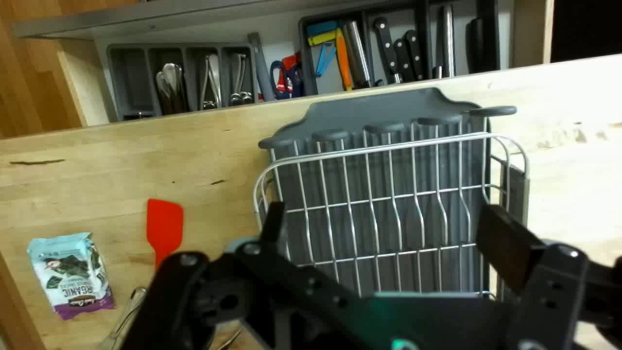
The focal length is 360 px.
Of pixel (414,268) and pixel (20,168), pixel (20,168) is lower.
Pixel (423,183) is 0.050 m above the countertop.
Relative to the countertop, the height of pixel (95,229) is 0.000 m.
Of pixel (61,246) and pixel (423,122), pixel (423,122) is higher.
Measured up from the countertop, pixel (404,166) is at 0.050 m.
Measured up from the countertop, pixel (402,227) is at 0.049 m.
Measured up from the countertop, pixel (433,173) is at 0.051 m.
